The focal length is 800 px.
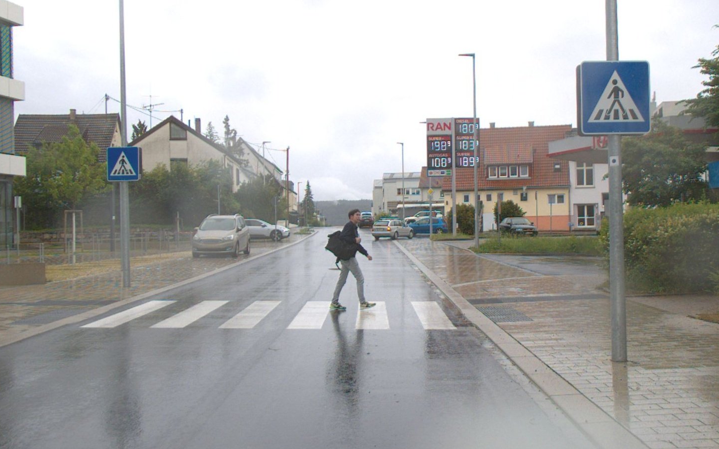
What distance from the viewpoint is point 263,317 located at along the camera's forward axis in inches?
510

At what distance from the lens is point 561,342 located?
9386 millimetres

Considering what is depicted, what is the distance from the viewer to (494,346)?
9.83m

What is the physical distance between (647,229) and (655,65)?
27.2 ft

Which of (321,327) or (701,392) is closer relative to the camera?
(701,392)

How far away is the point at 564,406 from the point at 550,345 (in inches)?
87.0

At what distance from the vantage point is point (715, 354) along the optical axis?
838 centimetres

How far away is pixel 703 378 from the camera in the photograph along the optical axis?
25.8ft

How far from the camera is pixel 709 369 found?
7.80m

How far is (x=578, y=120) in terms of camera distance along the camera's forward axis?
856 centimetres

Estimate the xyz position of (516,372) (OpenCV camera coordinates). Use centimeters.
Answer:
(165, 148, 835)

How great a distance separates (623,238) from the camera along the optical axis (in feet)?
54.3

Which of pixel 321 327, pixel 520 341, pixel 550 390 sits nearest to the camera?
pixel 550 390

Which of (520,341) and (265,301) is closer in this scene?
(520,341)

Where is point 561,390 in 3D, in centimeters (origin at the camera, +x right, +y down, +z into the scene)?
(215, 169, 848)

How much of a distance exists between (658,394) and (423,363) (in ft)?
8.78

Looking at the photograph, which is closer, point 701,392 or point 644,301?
point 701,392

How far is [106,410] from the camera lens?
60.6 feet

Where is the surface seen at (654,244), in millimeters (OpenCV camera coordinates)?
(5856, 376, 15730)

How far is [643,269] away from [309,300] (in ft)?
22.0

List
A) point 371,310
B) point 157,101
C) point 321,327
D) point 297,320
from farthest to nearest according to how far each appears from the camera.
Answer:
1. point 157,101
2. point 371,310
3. point 297,320
4. point 321,327

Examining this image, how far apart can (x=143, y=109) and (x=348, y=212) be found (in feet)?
22.4

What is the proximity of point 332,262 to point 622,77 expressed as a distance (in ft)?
22.3
